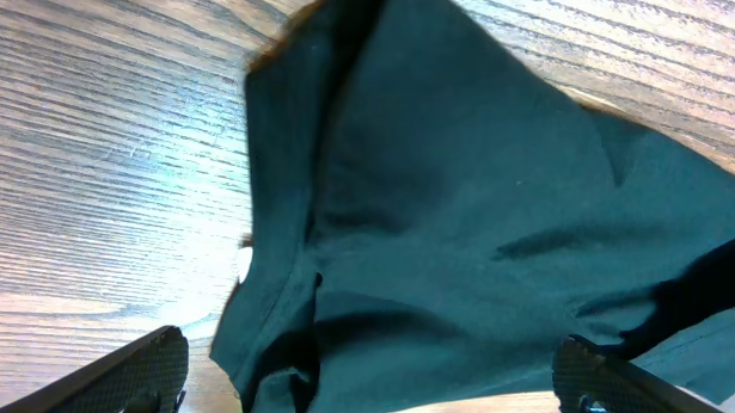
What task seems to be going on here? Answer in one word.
Folding

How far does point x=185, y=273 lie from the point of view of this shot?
The camera is 18.2cm from point x=185, y=273.

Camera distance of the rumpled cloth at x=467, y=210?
About 16.0cm.

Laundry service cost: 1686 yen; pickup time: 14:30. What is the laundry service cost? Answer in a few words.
1686 yen

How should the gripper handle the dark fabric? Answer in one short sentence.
Pinch it gently by an edge and lift slowly so it doesn't bunch up.

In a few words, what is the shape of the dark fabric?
Irregular, with uneven folds

